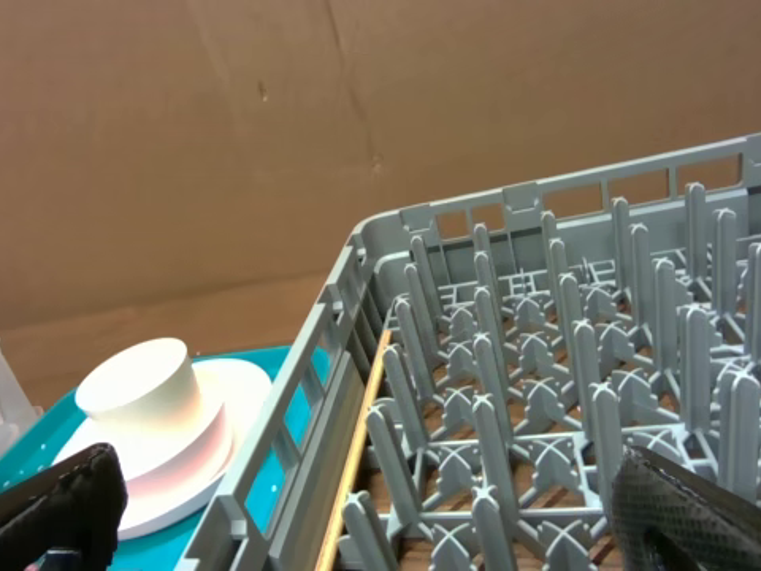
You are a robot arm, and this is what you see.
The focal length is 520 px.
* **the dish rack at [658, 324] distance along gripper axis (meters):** 0.21
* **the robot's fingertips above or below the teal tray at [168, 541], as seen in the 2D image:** above
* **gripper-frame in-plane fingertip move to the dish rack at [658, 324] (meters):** 0.18 to the right, 0.09 down
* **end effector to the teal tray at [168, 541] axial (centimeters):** 16
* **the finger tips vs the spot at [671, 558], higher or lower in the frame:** higher
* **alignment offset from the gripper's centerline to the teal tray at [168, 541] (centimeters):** 13 to the left, 22 down
